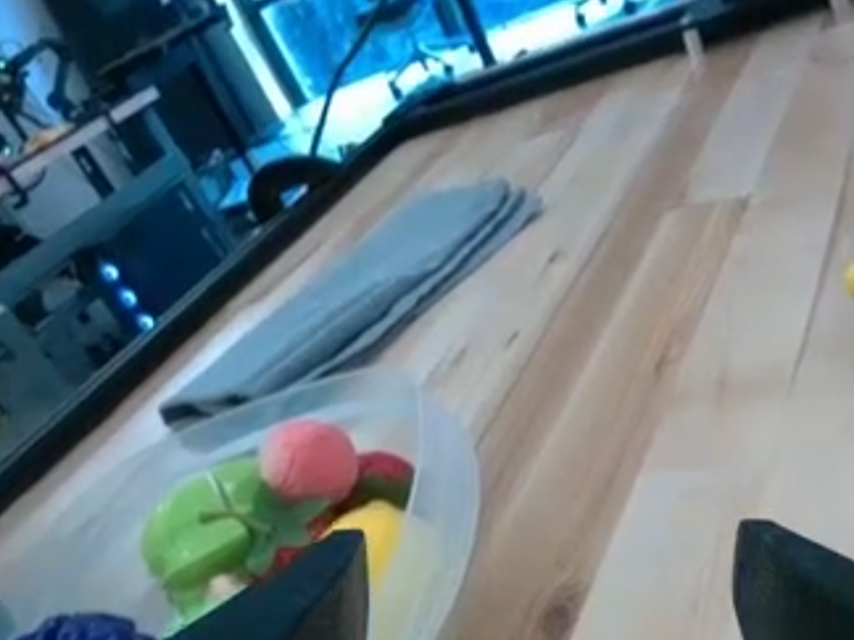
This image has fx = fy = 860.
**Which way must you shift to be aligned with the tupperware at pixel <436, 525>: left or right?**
left

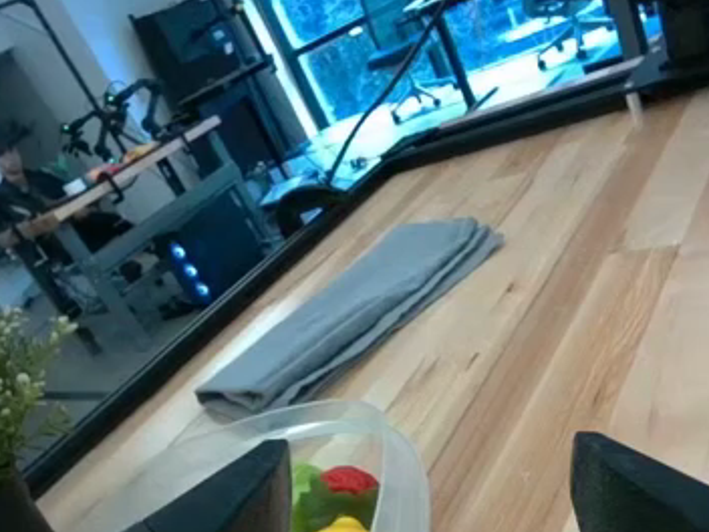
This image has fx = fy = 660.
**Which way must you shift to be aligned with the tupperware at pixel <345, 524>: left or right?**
left

